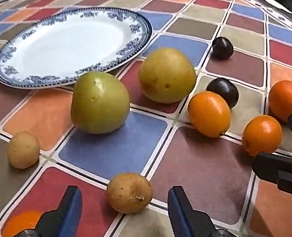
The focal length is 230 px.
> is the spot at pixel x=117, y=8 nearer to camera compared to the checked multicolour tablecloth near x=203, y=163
No
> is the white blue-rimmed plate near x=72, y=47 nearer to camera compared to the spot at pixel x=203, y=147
No
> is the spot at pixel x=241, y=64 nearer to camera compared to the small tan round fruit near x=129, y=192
No
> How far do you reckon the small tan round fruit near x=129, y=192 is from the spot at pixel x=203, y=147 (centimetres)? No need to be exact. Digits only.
7
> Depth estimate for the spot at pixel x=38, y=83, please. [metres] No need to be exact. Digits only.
0.22
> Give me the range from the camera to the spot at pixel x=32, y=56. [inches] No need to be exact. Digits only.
11
